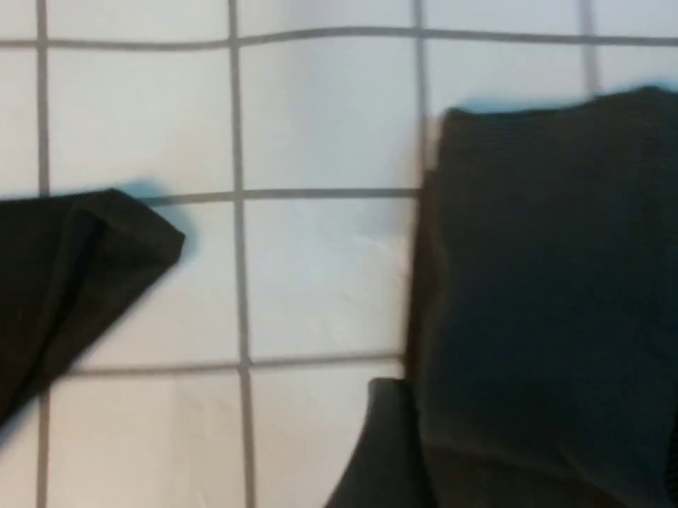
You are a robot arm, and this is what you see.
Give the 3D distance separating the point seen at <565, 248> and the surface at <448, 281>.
approximately 32 mm

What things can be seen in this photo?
dark fabric, white surface with grid lines

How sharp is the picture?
somewhat blurry

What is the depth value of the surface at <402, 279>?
approximately 157 mm

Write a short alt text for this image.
Dark cloth lies on a white surface marked with a grid of dark lines.

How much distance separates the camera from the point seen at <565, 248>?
approximately 166 mm

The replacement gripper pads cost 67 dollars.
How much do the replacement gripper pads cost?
67 dollars

